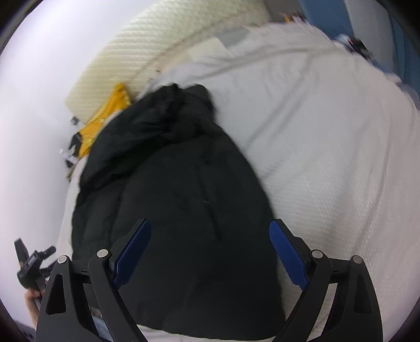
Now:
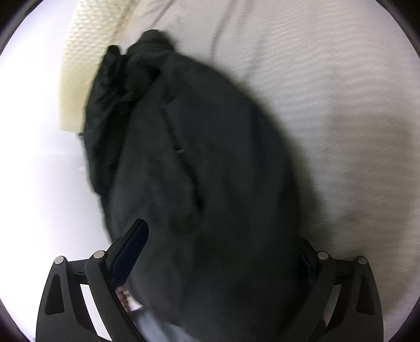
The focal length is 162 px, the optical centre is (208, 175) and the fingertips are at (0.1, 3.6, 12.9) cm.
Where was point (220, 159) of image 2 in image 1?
[238, 218]
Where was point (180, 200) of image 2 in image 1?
[203, 232]
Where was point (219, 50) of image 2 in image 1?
[252, 148]
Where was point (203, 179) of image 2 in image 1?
[222, 224]
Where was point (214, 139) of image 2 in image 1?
[236, 206]
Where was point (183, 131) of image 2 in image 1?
[213, 191]
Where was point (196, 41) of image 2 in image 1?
[237, 127]
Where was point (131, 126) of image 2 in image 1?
[153, 156]
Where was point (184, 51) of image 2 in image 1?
[223, 127]
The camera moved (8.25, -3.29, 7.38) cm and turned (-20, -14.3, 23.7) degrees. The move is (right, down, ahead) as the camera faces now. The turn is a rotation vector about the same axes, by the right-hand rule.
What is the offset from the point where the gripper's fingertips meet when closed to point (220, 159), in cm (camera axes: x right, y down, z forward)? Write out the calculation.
In image 1: (238, 218)
Lens distortion: small
Without the rotation = (238, 218) rotated by (20, 14.3, -23.7) degrees = (285, 137)
Disparity in x = 285 - 220 = 65 px
Pixels from centre = 285 - 208 = 77 px
Depth = (focal length · move right - pixels from centre · move ahead) / disparity = (162 · 8.25 - 77 · 7.38) / 65 = (1336.5 - 568.26) / 65 = 768.24 / 65 = 11.8 cm
Right of the camera = (x - centre x) · depth / focal length = (220 - 208) · 11.8 / 162 = 0.9 cm
Down from the camera = (y - centre y) · depth / focal length = (159 - 175) · 11.8 / 162 = -1.2 cm
From the fingertips = (right, down, depth) - fingertips = (0.9, -1.2, 11.8) - (0.1, 3.6, 12.9) = (0.8, -4.8, -1.1) cm
Is that point where the fingertips would close? no
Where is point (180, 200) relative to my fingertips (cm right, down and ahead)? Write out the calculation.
In image 1: (203, 232)
Lens distortion: small
Without the rotation = (203, 232) rotated by (20, 14.3, -23.7) degrees = (254, 164)
Disparity in x = 254 - 180 = 74 px
Pixels from centre = 254 - 208 = 46 px
Depth = (focal length · move right - pixels from centre · move ahead) / disparity = (162 · 8.25 - 46 · 7.38) / 74 = (1336.5 - 339.48) / 74 = 997.02 / 74 = 13.5 cm
Right of the camera = (x - centre x) · depth / focal length = (180 - 208) · 13.5 / 162 = -2.3 cm
Down from the camera = (y - centre y) · depth / focal length = (200 - 175) · 13.5 / 162 = 2.1 cm
From the fingertips = (right, down, depth) - fingertips = (-2.3, 2.1, 13.5) - (0.1, 3.6, 12.9) = (-2.4, -1.5, 0.6) cm
Is that point where the fingertips would close? maybe
